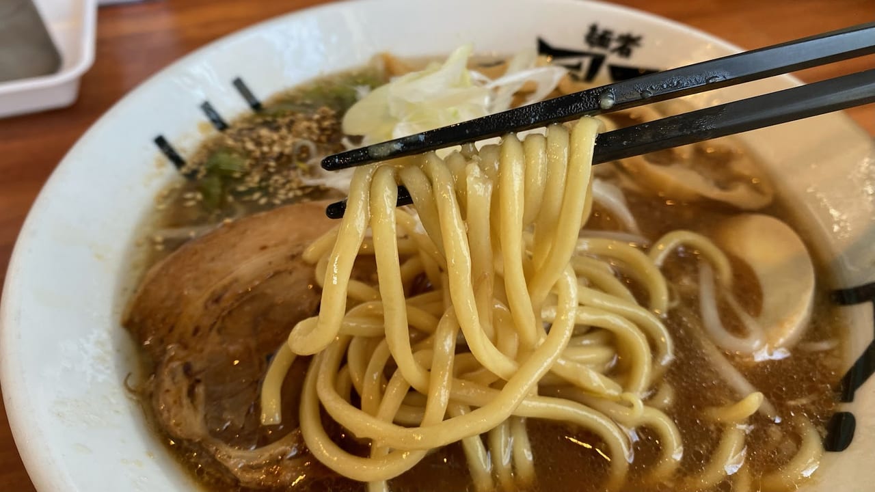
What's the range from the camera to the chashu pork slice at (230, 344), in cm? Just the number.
16.9
